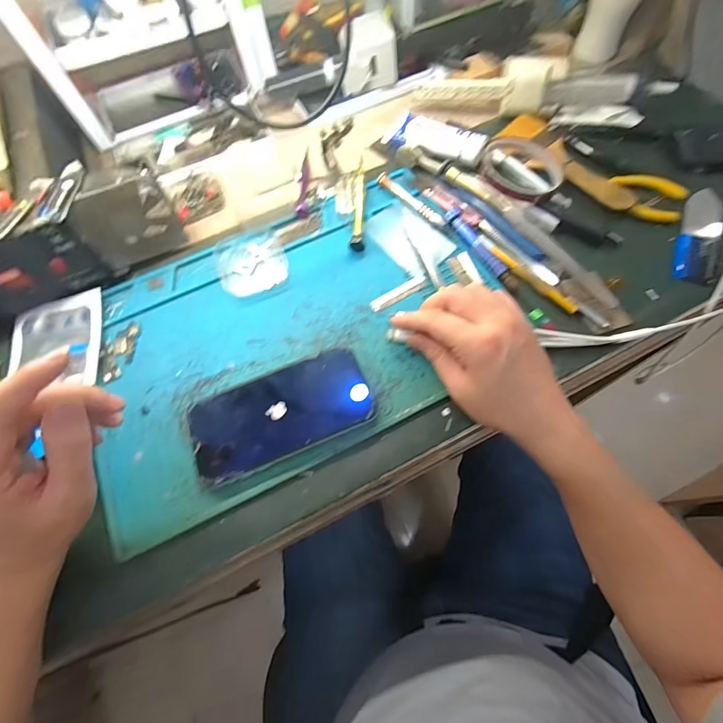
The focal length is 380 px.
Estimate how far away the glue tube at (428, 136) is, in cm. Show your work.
Edge pixels: (391, 130), (483, 148)
Physical size parallel to the image plane ≈ 10.4 cm
Size in pixels = √((483 - 391)² + (148 - 130)²) = 94 px
Depth = focal length · physical size / size in pixels = 380 · 10.4 / 94 = 42.0 cm
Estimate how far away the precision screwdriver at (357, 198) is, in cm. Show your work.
Edge pixels: (359, 157), (358, 252)
Physical size parallel to the image plane ≈ 9.9 cm
Size in pixels = √((359 - 358)² + (252 - 157)²) = 95 px
Depth = focal length · physical size / size in pixels = 380 · 9.9 / 95 = 39.6 cm
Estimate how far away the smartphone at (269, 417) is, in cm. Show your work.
Edge pixels: (193, 451), (365, 378)
Physical size parallel to the image plane ≈ 15.2 cm
Size in pixels = √((365 - 193)² + (451 - 378)²) = 187 px
Depth = focal length · physical size / size in pixels = 380 · 15.2 / 187 = 30.9 cm
